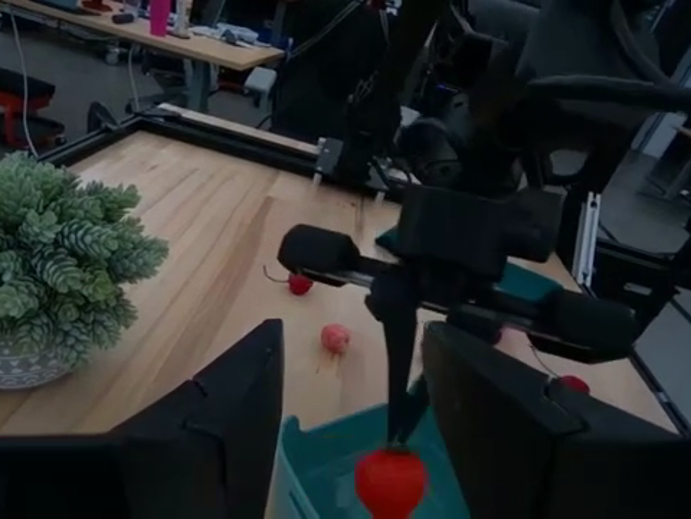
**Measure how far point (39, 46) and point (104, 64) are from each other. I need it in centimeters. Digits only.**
58.3

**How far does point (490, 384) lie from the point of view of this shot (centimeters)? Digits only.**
7.6

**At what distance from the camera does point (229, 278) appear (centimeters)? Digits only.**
46.5

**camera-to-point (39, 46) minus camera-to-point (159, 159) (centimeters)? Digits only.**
325.2

